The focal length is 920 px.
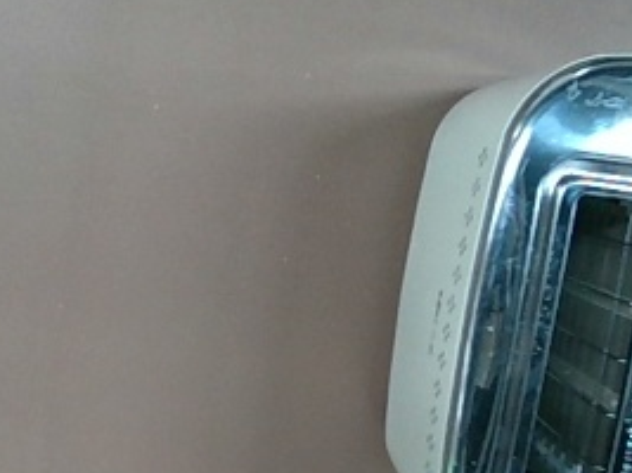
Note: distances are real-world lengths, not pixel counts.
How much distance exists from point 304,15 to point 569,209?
23.1cm

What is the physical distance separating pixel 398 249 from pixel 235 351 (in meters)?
0.12

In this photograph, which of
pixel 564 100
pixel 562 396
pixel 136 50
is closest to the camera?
pixel 564 100

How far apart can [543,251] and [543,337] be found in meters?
0.04

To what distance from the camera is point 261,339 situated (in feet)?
1.86

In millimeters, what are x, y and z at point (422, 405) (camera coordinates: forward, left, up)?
(457, -52, -84)

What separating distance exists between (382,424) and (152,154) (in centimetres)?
22.0

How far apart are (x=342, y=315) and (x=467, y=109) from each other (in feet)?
0.48

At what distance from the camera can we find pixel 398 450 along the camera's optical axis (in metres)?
0.52

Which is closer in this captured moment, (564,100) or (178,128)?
(564,100)

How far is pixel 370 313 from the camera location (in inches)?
22.55

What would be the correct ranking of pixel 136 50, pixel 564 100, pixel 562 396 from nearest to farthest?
pixel 564 100
pixel 562 396
pixel 136 50

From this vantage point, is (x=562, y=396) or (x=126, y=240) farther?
(x=126, y=240)

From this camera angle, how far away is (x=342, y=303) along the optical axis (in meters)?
0.57

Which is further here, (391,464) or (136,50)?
(391,464)

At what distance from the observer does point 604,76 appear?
1.270 ft

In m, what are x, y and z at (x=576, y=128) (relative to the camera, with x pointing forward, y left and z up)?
(0.386, -0.102, 0.041)

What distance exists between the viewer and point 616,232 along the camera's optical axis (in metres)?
0.41

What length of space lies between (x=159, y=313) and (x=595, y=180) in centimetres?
27.9

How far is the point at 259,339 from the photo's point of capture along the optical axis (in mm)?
568

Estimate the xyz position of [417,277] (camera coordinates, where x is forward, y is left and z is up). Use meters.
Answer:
(0.515, -0.055, -0.024)

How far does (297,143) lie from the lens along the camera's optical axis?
0.56 m

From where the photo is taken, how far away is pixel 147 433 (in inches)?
22.33
